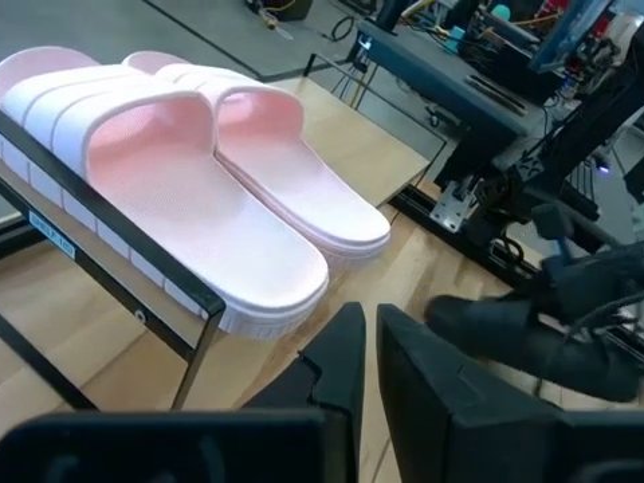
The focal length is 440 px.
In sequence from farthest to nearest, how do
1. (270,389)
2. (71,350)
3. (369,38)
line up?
(369,38) → (71,350) → (270,389)

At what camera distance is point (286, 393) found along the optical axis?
61 mm

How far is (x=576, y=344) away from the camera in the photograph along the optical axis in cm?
42.5

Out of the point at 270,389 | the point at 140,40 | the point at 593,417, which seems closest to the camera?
the point at 593,417

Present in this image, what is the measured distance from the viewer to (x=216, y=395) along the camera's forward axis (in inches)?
14.39

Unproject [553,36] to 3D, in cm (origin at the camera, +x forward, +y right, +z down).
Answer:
(102.1, 55.3, -48.9)

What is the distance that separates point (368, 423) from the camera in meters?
0.403

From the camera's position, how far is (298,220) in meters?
0.289

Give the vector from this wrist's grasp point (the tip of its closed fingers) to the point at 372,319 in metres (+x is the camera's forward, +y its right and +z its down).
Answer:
(-0.015, -0.001, -0.003)

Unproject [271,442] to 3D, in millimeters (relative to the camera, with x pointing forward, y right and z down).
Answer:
(34, -4, 16)

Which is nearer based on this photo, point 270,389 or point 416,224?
point 270,389

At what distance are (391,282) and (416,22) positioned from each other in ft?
3.145

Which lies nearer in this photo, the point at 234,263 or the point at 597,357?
the point at 234,263

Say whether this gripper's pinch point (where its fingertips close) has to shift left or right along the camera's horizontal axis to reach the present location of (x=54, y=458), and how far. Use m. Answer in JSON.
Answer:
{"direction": "left", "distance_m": 0.034}

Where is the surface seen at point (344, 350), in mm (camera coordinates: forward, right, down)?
(76, 4, 19)

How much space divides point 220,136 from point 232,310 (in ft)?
0.495

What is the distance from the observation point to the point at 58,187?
22.3 cm

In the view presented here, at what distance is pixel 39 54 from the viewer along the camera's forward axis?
0.867 feet

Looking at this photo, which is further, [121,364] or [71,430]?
[121,364]

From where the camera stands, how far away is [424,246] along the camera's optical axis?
0.686m

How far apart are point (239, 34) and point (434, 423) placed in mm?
3794

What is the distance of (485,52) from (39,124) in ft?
3.812

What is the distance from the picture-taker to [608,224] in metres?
0.893

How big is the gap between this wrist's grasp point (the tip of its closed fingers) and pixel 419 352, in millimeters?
34

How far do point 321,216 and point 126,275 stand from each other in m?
0.132

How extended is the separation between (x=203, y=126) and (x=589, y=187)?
96.9cm

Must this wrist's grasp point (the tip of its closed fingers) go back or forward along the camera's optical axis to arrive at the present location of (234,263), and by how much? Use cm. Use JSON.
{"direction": "forward", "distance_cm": 12.4}
